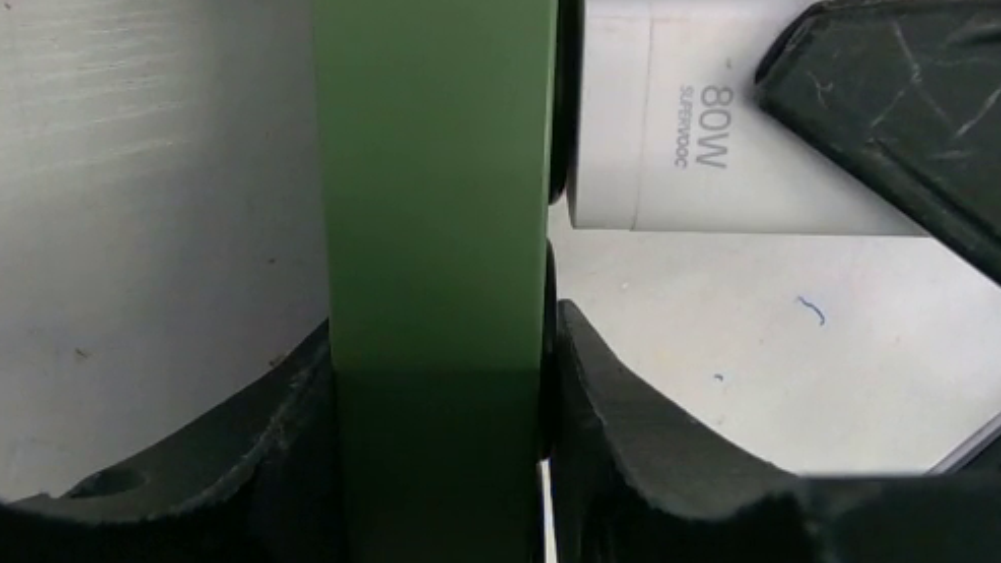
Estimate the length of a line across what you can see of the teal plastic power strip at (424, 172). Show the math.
Real size ~ 2.6 cm
Edges: (323, 172), (545, 172)
Size in the image = 545 - 323 = 222 px
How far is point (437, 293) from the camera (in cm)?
9.9
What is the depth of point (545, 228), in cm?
9.7
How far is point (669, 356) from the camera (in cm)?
21.7
